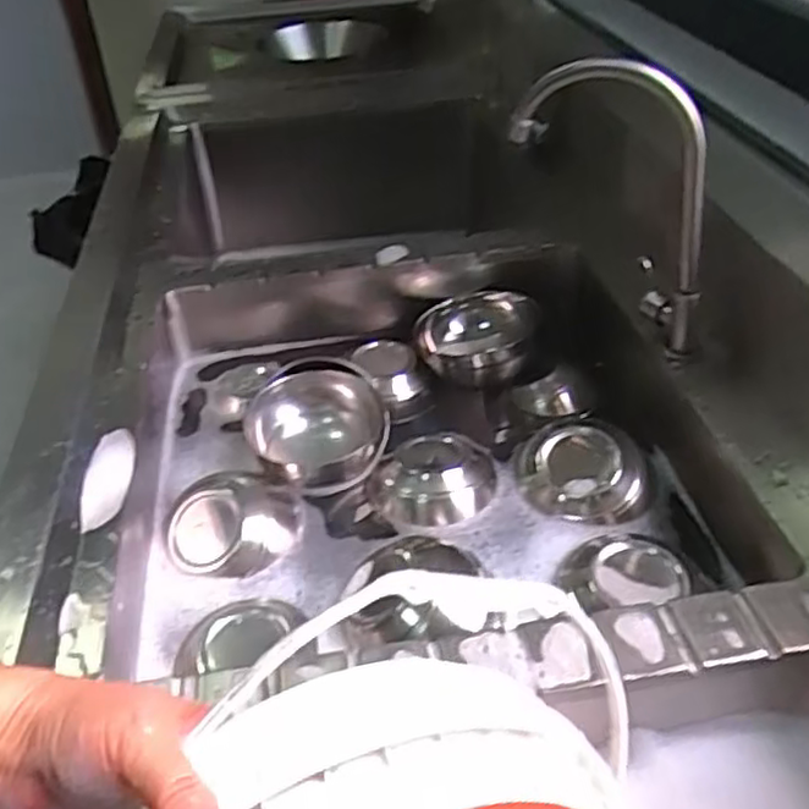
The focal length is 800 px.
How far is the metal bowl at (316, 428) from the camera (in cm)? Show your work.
Edges: (243, 428), (390, 428)
Real size ≈ 15.8 cm
Apparent size = 390 − 243 = 147 px
Distance from the camera = focal length × real size ÷ apparent size = 800 × 15.8 ÷ 147 = 86.0 cm
